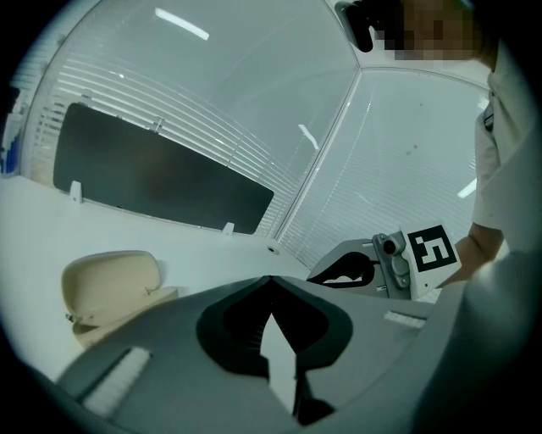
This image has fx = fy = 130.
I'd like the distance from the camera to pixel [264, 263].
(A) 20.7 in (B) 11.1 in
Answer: (A) 20.7 in
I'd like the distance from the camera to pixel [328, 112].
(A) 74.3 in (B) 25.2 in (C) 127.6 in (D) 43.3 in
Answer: (B) 25.2 in
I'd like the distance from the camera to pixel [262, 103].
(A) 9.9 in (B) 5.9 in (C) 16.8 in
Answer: (C) 16.8 in
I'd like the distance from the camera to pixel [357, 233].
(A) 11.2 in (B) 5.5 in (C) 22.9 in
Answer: (C) 22.9 in
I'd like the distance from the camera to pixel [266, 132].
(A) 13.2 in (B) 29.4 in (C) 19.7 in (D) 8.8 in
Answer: (C) 19.7 in
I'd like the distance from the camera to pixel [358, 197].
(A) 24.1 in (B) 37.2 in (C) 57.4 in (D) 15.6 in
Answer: (A) 24.1 in
